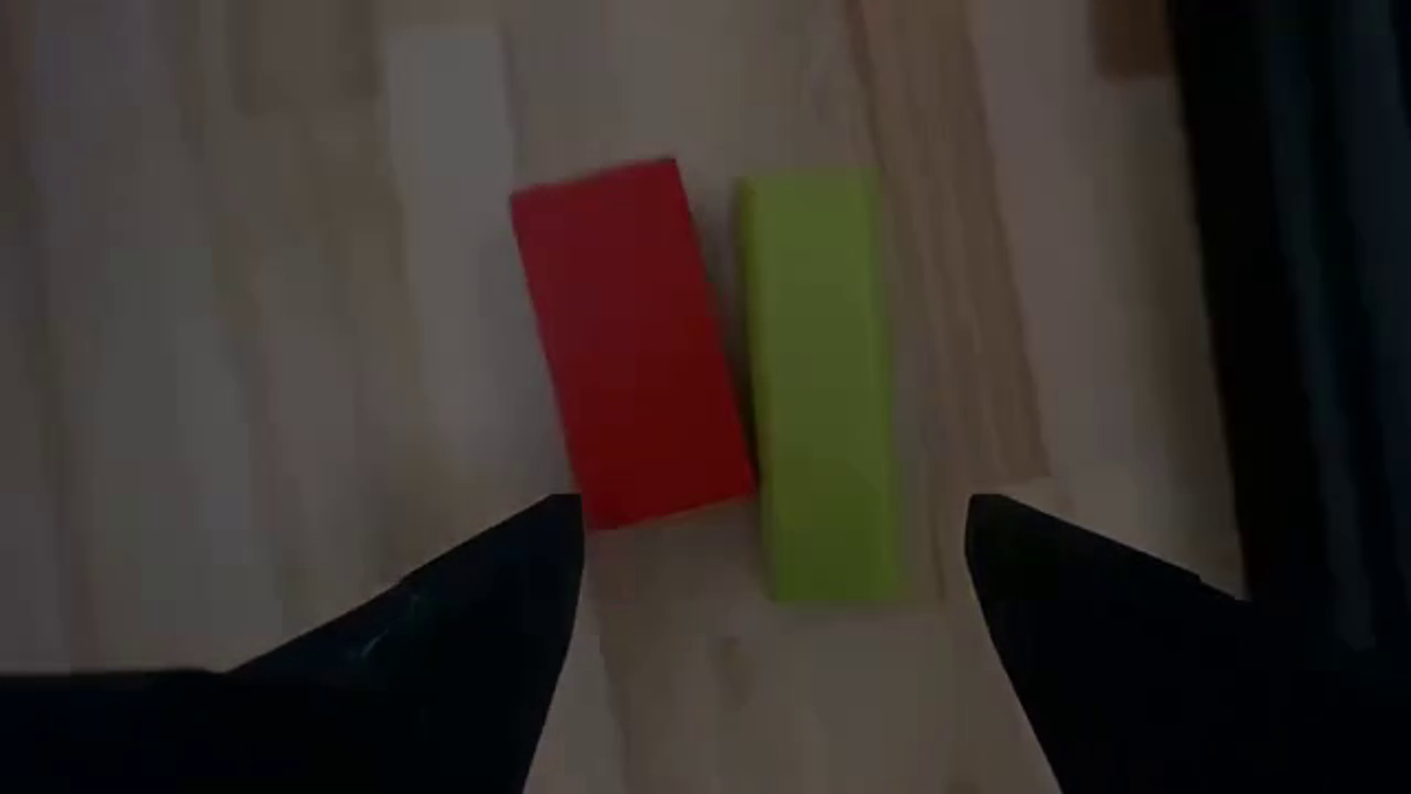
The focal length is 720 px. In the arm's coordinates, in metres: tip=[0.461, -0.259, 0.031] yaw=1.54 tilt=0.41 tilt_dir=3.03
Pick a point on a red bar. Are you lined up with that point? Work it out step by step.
Red bar: at (633, 345)
Where the gripper would land: (768, 509)
Error right in the image ≈ -0.024 m
Error up in the image ≈ 0.027 m
Image right, in the arm's axes = (cos(yaw), sin(yaw)) = (cos(1.54), sin(1.54)) = (0.031, 1.000)
Image up, in the arm's axes = (-sin(yaw), cos(yaw)) = (-1.000, 0.031)
Move = error right × image right + error up × image up = -0.024 × (0.031, 1.000) + 0.027 × (-1.000, 0.031) = (-0.028, -0.023) m
Target = tip + move = (0.461, -0.259) + (-0.028, -0.023) = (0.433, -0.282) m
Length of the move = √((-0.028)² + (-0.023)²) = 0.036 m
Lined up (within 0.02 m)? 0.036 ≥ 0.02, so no
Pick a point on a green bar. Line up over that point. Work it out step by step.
Green bar: at (823, 380)
Where the gripper would land: (768, 509)
Error right in the image ≈ 0.009 m
Error up in the image ≈ 0.022 m
Image right, in the arm's axes = (cos(yaw), sin(yaw)) = (cos(1.54), sin(1.54)) = (0.031, 1.000)
Image up, in the arm's axes = (-sin(yaw), cos(yaw)) = (-1.000, 0.031)
Move = error right × image right + error up × image up = 0.009 × (0.031, 1.000) + 0.022 × (-1.000, 0.031) = (-0.022, 0.010) m
Target = tip + move = (0.461, -0.259) + (-0.022, 0.010) = (0.439, -0.249) m
Length of the move = √((-0.022)² + 0.010²) = 0.024 m
Lined up before the move (within 0.02 m)? 0.024 ≥ 0.02, so no
